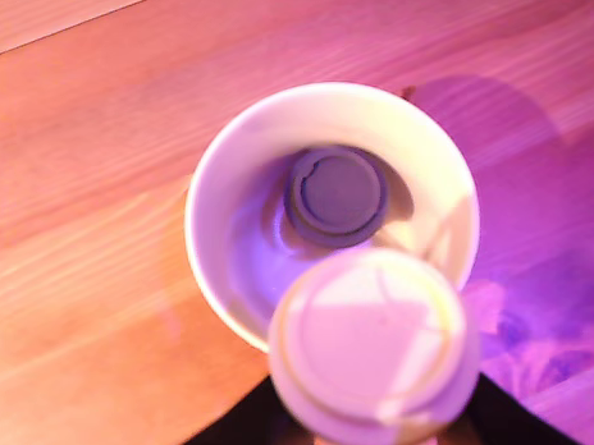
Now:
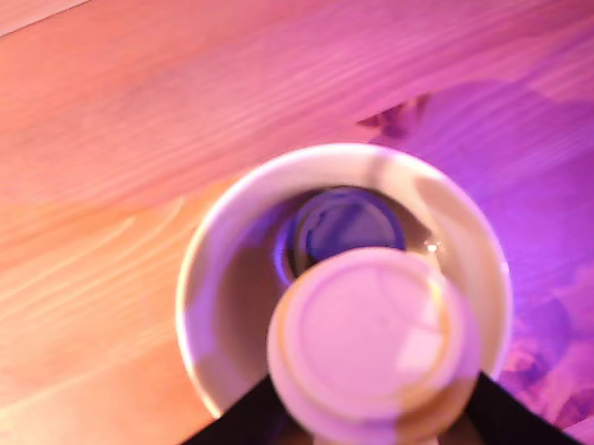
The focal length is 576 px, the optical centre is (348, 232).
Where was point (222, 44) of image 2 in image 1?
[231, 45]
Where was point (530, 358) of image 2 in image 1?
[511, 322]
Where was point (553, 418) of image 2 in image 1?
[537, 382]
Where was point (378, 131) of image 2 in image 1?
hidden
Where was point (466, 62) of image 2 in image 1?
[446, 59]
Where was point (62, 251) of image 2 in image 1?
[81, 222]
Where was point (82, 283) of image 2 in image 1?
[98, 250]
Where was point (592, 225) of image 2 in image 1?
[564, 200]
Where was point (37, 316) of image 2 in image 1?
[56, 280]
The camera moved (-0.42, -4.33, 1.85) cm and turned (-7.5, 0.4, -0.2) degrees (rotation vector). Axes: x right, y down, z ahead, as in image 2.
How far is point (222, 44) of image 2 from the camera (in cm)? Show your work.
Same point in image 1: (231, 45)
Lens distortion: small
Corrected for the turn = (231, 45) rotated by (7.5, -0.4, 0.2) degrees = (221, -43)
Parallax in y = -43 − 44 = -87 px
Pixels from centre = -43 − 232 = -275 px
Depth = (focal length × move down − pixels from centre × move ahead) ÷ parallax = (576 × (-4.33) − (-275) × 1.85) ÷ (-87) = (-2494.08 − (-508.75)) ÷ (-87) = -1985.33 ÷ (-87) = 22.8 cm
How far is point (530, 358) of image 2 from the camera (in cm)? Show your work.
Same point in image 1: (511, 322)
Lens distortion: small
Corrected for the turn = (511, 322) rotated by (7.5, -0.4, 0.2) degrees = (505, 246)
Parallax in y = 246 − 358 = -112 px
Pixels from centre = 246 − 232 = 14 px
Depth = (focal length × move down − pixels from centre × move ahead) ÷ parallax = (576 × (-4.33) − 14 × 1.85) ÷ (-112) = (-2494.08 − 25.9) ÷ (-112) = -2519.98 ÷ (-112) = 22.5 cm
